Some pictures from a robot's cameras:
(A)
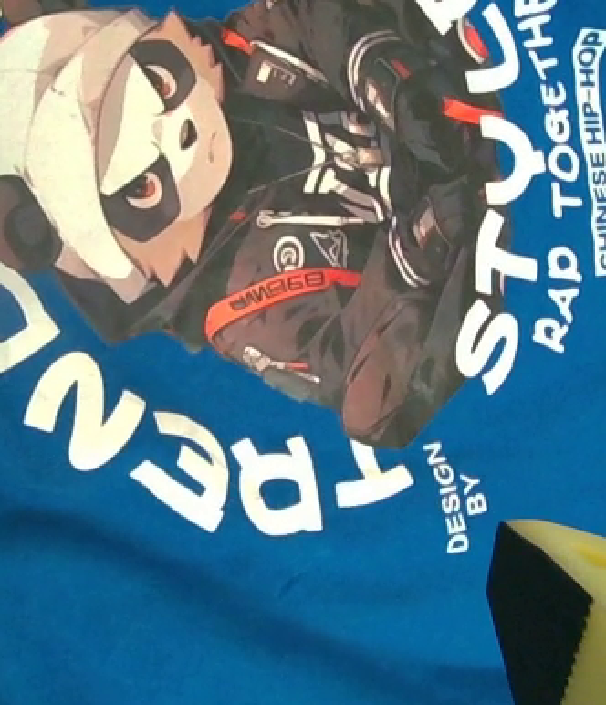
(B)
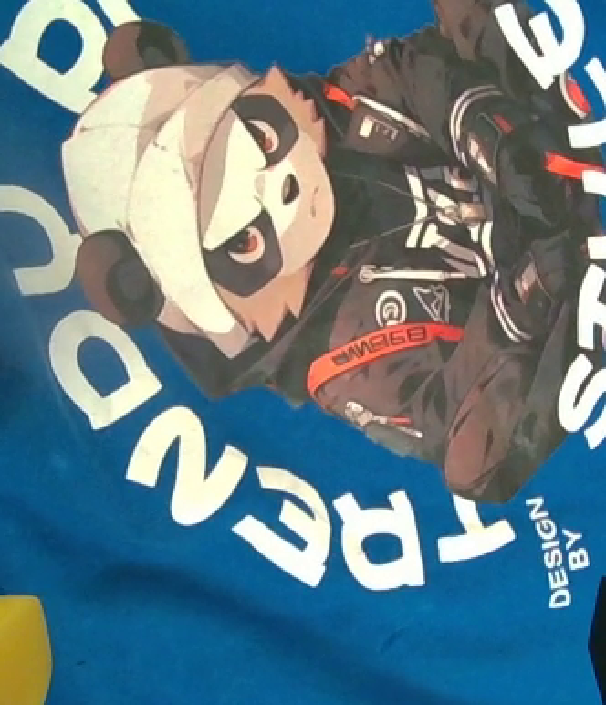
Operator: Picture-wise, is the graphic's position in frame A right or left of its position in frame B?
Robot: left
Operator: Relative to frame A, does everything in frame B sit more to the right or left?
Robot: right
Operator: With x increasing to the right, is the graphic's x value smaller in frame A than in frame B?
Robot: yes
